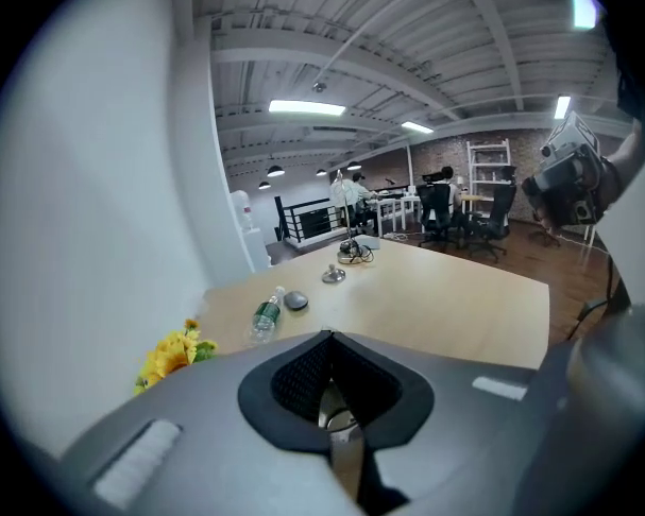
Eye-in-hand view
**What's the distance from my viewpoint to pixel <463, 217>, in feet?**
6.4 ft.

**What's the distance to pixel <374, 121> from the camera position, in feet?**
11.3 ft.

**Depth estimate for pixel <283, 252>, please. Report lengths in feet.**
12.6 ft.

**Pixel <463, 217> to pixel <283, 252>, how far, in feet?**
12.1 ft.

